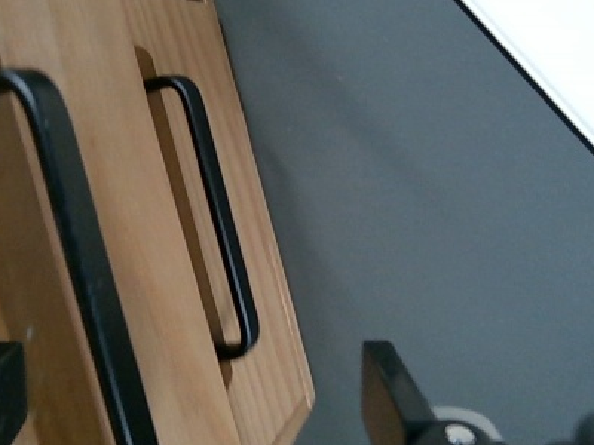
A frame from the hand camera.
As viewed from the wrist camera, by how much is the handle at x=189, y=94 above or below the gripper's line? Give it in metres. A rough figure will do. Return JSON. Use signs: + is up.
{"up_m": 0.07}

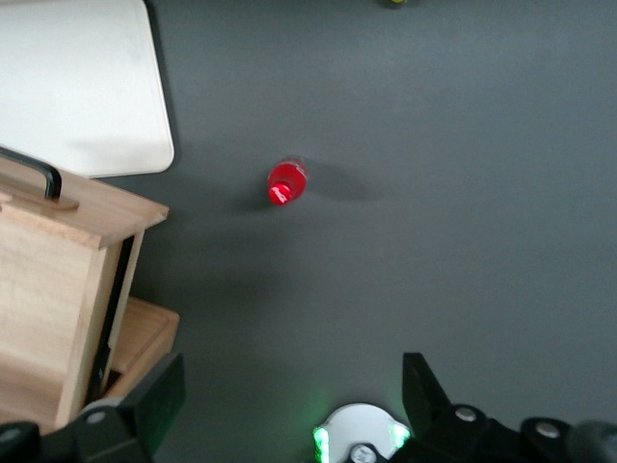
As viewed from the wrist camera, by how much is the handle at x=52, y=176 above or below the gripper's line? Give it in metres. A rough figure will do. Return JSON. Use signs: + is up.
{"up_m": 0.08}

